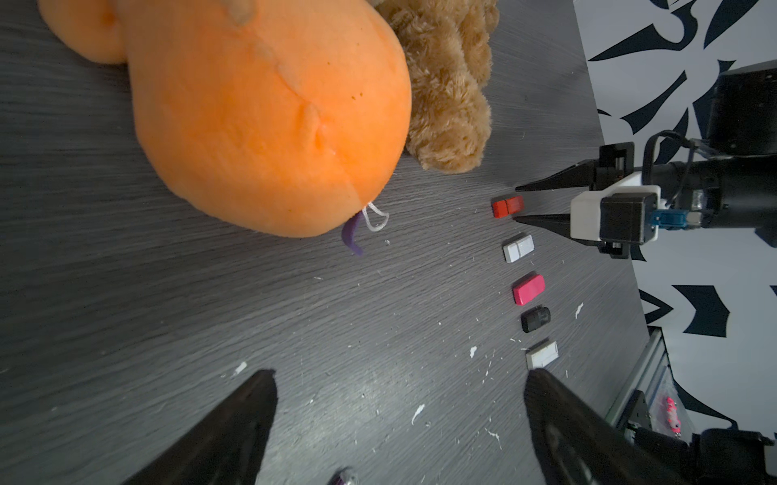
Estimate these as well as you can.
How far must I push the gripper forward so the fingertips line up with the red usb drive at (530, 288) (m)? Leave out the unit. 0.190
